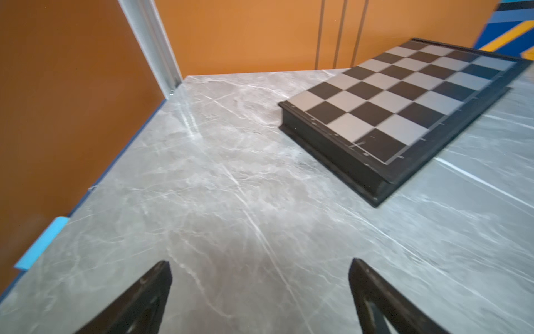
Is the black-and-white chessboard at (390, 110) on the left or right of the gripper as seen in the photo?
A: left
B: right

B

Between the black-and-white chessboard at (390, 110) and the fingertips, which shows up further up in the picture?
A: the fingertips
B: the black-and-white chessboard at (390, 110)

B

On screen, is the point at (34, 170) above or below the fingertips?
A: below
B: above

B

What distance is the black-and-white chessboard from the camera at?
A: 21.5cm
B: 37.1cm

A

